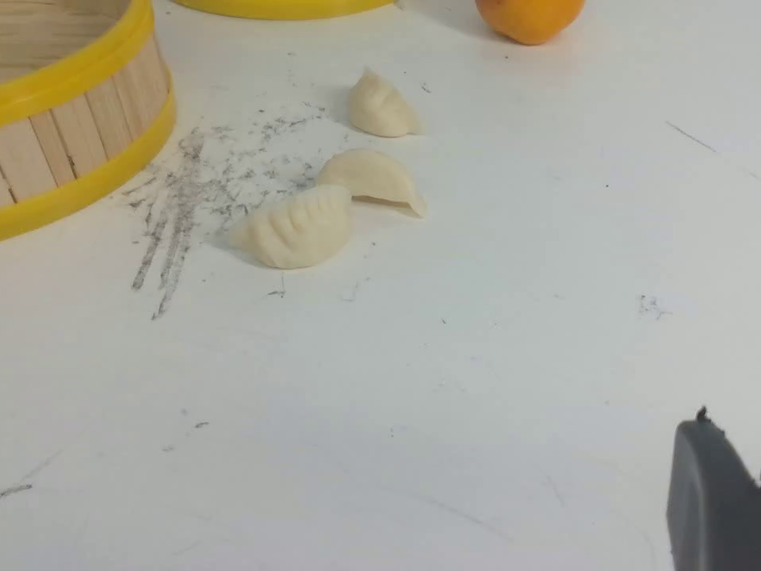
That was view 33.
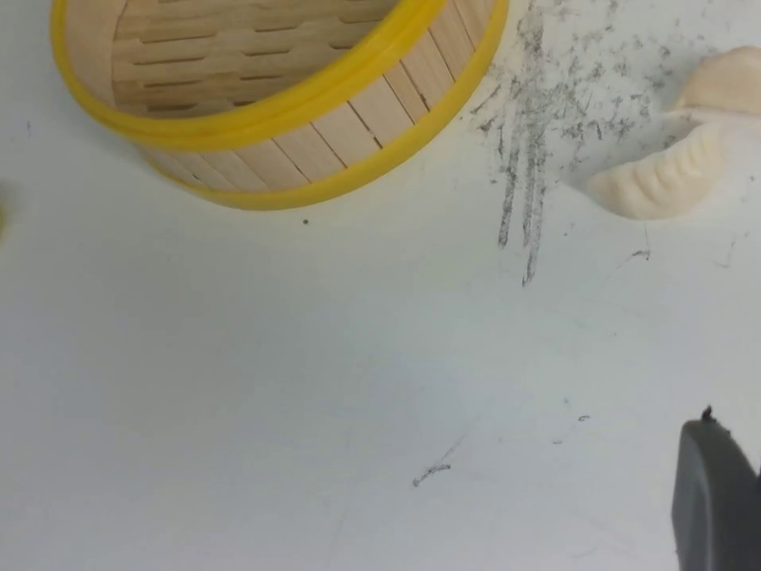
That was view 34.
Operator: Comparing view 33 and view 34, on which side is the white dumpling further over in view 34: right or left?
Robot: right
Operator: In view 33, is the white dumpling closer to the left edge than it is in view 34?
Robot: yes
